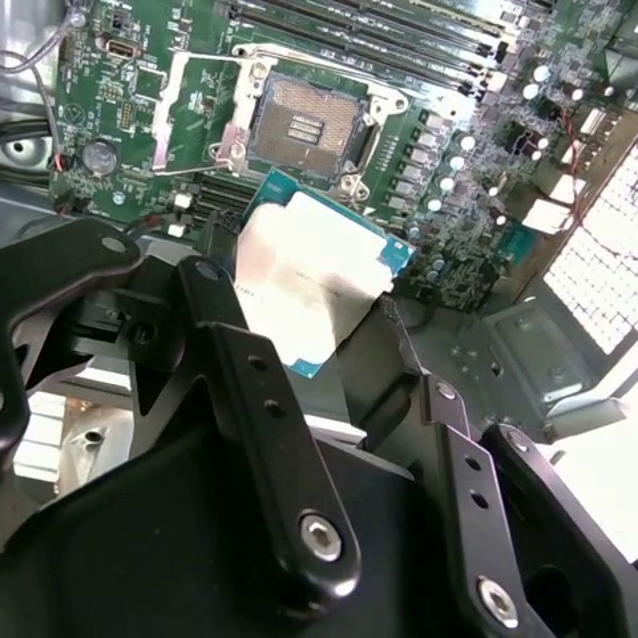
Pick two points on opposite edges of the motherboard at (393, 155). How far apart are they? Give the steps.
Actual size ≈ 30.9 cm
Edges: (63, 155), (593, 155)
Apparent size = 593 − 63 = 530 px
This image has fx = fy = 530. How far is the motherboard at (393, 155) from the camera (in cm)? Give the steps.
Distance from the camera = focal length × actual size ÷ apparent size = 530 × 30.9 ÷ 530 = 30.9 cm
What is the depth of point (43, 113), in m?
0.31
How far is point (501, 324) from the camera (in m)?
0.31
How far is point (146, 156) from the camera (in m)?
0.32
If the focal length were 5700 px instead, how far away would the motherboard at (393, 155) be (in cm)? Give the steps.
Distance from the camera = focal length × actual size ÷ apparent size = 5700 × 30.9 ÷ 530 = 332.3 cm
